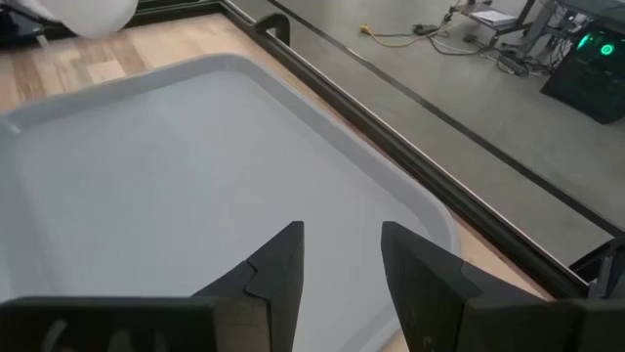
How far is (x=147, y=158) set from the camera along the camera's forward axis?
362 mm

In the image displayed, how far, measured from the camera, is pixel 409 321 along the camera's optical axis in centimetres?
8.4

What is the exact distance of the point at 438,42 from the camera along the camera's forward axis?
269.9 centimetres

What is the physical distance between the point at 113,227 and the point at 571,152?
2.318 m

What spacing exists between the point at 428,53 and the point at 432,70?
0.284 meters

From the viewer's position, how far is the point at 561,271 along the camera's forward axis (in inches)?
12.01

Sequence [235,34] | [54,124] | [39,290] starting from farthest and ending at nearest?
[235,34], [54,124], [39,290]

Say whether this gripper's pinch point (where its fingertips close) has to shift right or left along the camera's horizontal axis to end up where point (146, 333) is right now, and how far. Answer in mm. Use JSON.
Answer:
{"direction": "left", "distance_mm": 30}

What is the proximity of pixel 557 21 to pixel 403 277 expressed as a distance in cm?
306.4

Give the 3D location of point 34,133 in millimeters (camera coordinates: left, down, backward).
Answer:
(329, -53, -371)

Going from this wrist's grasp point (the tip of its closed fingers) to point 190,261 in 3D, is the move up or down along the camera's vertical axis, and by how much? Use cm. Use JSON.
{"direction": "down", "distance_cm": 5.6}

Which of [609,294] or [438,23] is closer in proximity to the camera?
[609,294]

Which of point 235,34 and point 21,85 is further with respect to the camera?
point 235,34

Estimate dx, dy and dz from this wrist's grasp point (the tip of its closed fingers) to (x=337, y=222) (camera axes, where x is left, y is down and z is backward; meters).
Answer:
(-0.013, 0.026, -0.221)

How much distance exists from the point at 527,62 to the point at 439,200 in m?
2.818

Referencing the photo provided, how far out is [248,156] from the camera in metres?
0.381

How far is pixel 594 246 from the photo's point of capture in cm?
140.7

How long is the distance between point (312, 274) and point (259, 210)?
87mm

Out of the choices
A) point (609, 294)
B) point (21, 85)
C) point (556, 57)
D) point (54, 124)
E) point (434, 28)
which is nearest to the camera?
point (609, 294)

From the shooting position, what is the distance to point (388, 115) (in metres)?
1.945

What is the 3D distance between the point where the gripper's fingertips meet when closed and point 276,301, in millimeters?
50

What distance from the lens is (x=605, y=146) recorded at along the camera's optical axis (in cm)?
193.1

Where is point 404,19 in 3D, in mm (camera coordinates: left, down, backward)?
(-844, -1490, -2958)

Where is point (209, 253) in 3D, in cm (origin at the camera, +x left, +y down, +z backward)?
(9.7, 6.9, -29.4)

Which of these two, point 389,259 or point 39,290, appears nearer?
point 389,259

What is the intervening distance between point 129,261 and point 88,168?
13.5cm

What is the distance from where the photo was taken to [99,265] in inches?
10.87
